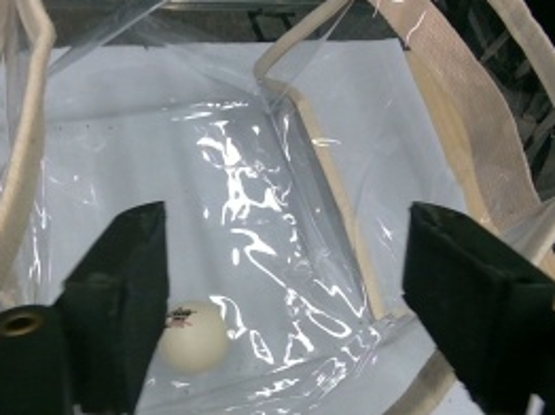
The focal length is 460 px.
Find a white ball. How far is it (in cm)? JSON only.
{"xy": [191, 348], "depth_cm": 27.6}
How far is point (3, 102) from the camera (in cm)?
31.1
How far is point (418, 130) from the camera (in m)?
0.415
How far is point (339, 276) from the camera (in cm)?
34.1
